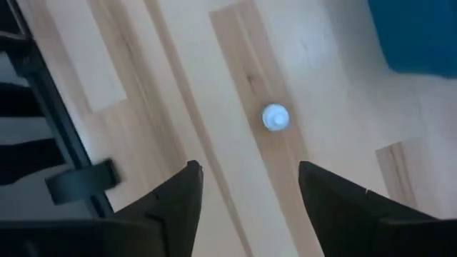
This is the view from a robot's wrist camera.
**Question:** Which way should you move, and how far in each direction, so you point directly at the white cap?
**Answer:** 1.9 centimetres right / 1.2 centimetres up.

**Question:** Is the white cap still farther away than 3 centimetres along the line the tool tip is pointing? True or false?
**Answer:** True.

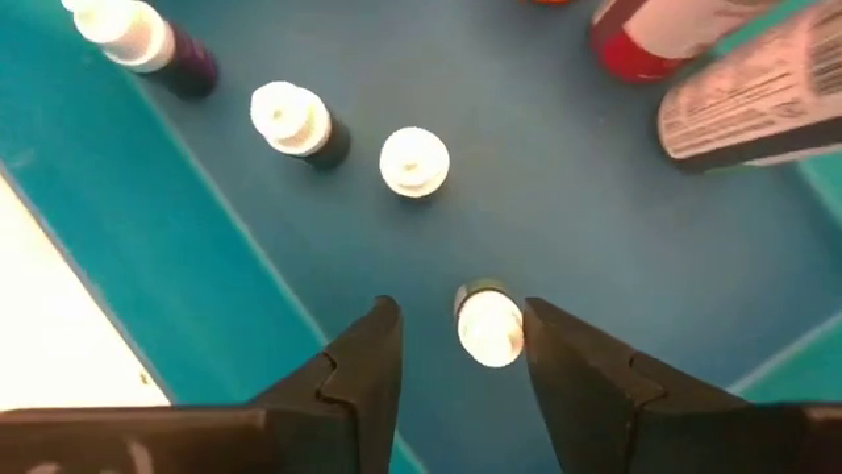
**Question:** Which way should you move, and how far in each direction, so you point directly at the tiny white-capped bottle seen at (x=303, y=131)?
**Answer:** 4.1 centimetres left / 4.3 centimetres up.

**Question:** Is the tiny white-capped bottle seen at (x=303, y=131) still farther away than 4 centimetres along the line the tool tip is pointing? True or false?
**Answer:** False.

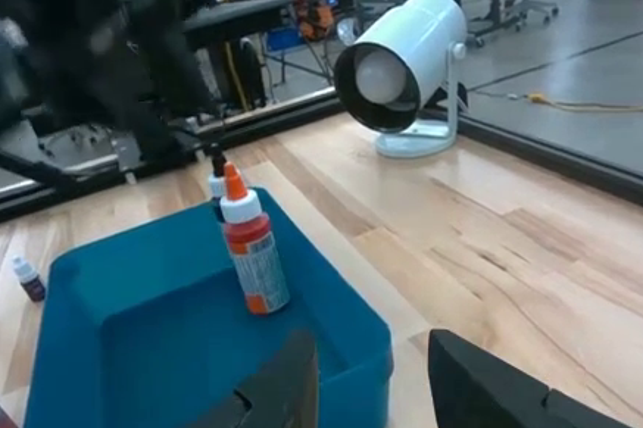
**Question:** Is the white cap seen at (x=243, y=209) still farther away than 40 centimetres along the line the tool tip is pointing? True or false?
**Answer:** False.

